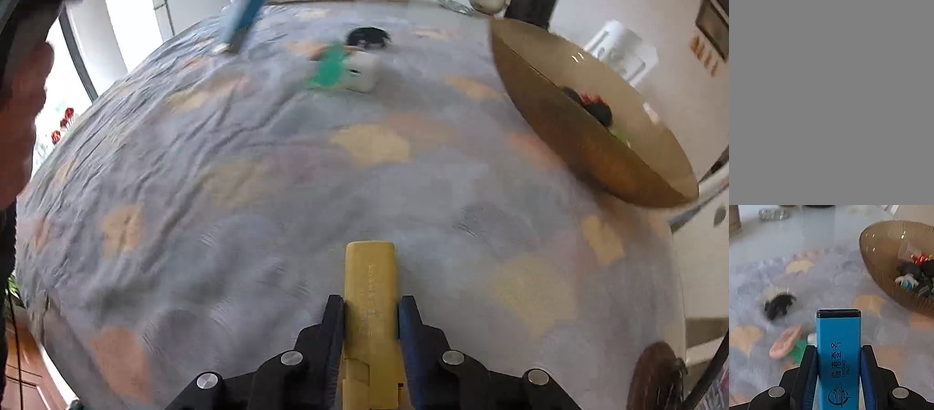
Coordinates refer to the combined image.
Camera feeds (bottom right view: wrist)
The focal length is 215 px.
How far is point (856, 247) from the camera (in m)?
0.444
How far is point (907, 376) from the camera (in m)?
0.233
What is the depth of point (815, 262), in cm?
39.0
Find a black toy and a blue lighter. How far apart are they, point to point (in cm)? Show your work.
Black toy: at (780, 304), depth ≈ 28.1 cm
Blue lighter: at (838, 364), depth ≈ 11.4 cm
Difference in the image plane ≈ 8.1 cm
Depth difference = 28.1 − 11.4 = 16.7 cm
Distance = √(difference in the image plane² + depth difference²) = √(8.1² + 16.7²) = 18.6 cm
